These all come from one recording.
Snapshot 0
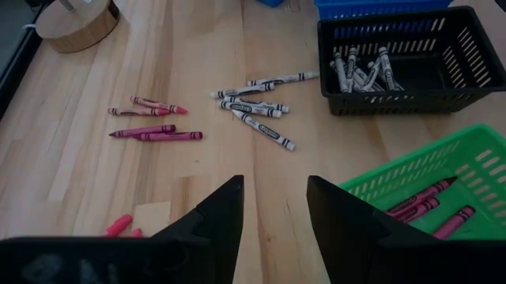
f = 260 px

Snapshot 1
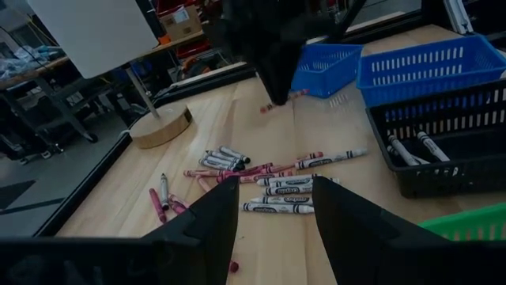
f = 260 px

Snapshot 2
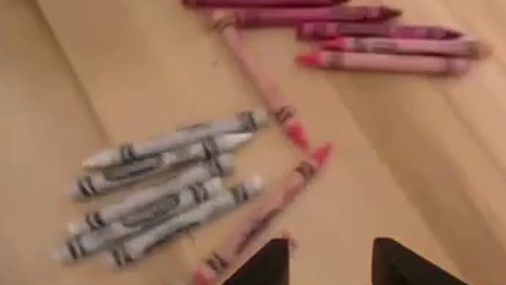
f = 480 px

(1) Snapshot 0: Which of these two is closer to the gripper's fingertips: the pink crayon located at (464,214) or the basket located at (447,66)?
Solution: pink crayon
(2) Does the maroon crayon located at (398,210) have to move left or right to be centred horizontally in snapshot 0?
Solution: left
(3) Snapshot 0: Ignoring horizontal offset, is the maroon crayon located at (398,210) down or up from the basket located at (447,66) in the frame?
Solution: down
